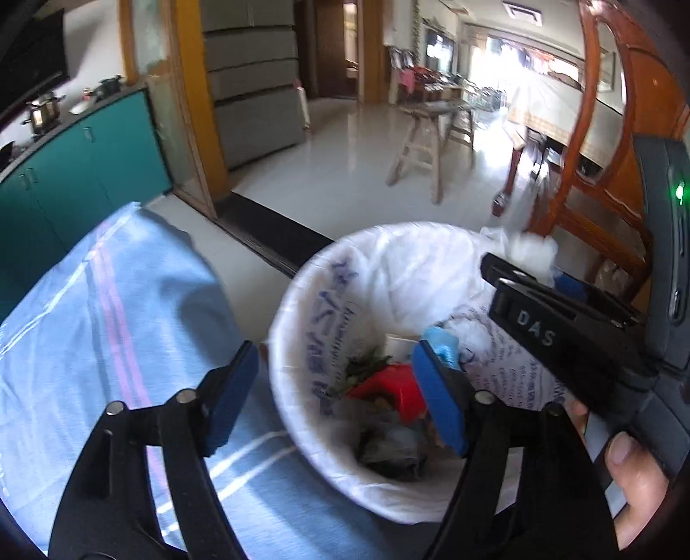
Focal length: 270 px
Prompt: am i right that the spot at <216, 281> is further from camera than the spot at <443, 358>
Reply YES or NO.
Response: NO.

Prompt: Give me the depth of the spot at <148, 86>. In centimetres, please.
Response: 90.6

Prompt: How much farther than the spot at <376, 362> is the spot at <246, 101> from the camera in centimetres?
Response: 104.9

